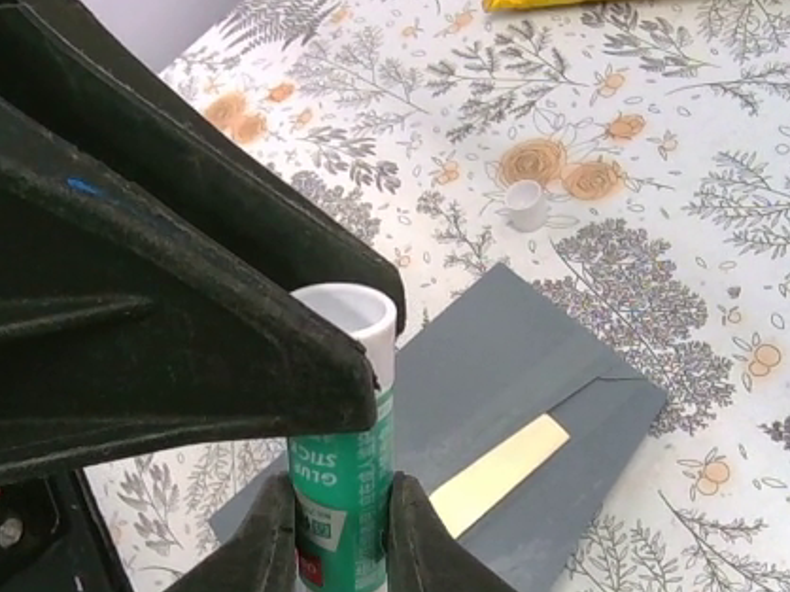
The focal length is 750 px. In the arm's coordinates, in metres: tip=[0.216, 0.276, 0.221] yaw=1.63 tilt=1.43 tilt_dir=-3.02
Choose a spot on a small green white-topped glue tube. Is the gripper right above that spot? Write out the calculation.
Small green white-topped glue tube: at (341, 470)
Where the gripper would land: (349, 493)
Error right in the image: about 0.009 m
Error up in the image: about -0.007 m, ignoring height (the point only appears above the landing spot because of the viewpoint)
Image right, in the arm's axes = (cos(yaw), sin(yaw)) = (cos(1.63), sin(1.63)) = (-0.059, 0.998)
Image up, in the arm's axes = (-sin(yaw), cos(yaw)) = (-0.998, -0.059)
Move = error right * image right + error up * image up = 0.009 * (-0.059, 0.998) + (-0.007) * (-0.998, -0.059) = (0.006, 0.009) m
Goal = tip + move = (0.216, 0.276) + (0.006, 0.009) = (0.222, 0.285) m
Distance to move = sqrt(0.006^2 + 0.009^2) = 0.011 m
Lined up (within 0.02 m)? 0.011 < 0.02, so yes
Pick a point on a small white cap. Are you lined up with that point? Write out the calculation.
Small white cap: at (526, 195)
Where the gripper would land: (349, 493)
Error right in the image: about 0.020 m
Error up in the image: about 0.244 m
Image right, in the arm's axes = (cos(yaw), sin(yaw)) = (cos(1.63), sin(1.63)) = (-0.059, 0.998)
Image up, in the arm's axes = (-sin(yaw), cos(yaw)) = (-0.998, -0.059)
Move = error right * image right + error up * image up = 0.020 * (-0.059, 0.998) + 0.244 * (-0.998, -0.059) = (-0.245, 0.006) m
Goal = tip + move = (0.216, 0.276) + (-0.245, 0.006) = (-0.029, 0.282) m
Distance to move = sqrt((-0.245)^2 + 0.006^2) = 0.245 m
Lined up (within 0.02 m)? 0.245 >= 0.02, so no
